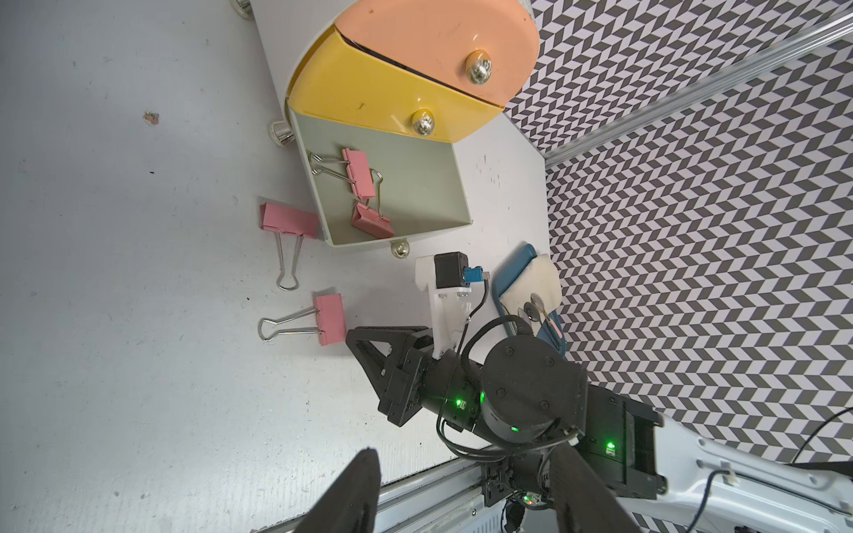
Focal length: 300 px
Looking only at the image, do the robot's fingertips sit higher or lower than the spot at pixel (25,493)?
Higher
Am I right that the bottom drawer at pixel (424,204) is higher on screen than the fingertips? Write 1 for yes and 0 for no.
1
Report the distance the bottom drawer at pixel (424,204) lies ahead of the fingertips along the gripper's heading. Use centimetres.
35.6 centimetres
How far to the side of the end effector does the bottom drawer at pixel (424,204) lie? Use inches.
Left: 1.3 inches
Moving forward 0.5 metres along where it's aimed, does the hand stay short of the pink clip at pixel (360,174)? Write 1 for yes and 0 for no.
0
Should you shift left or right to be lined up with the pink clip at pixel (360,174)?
Left
